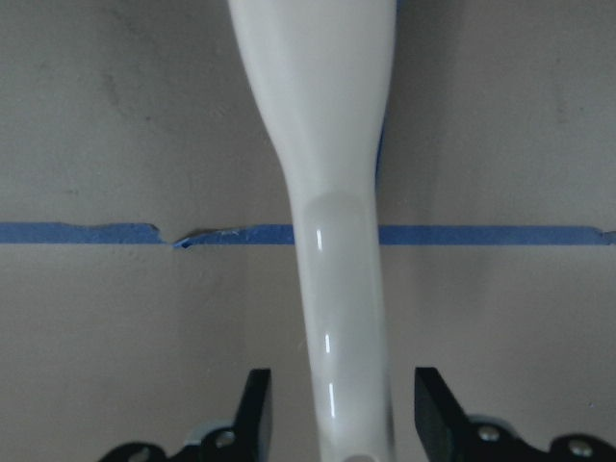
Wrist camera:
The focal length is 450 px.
Estimate the distance from the camera to the spot at pixel (292, 399). Report lengths in cm. Tell me briefly. Answer: Its depth is about 24.3 cm.
Camera-to-spot at pixel (108, 275) range? Report lengths in cm. Tell me briefly. Answer: Looks like 19.5 cm.
Is the spot at pixel (534, 335) at a shallower depth than the spot at pixel (78, 88)? Answer: No
What depth would a depth sensor at the camera report for the spot at pixel (583, 84)? Report lengths in cm. Tell me briefly. Answer: Somewhere near 16.3 cm.
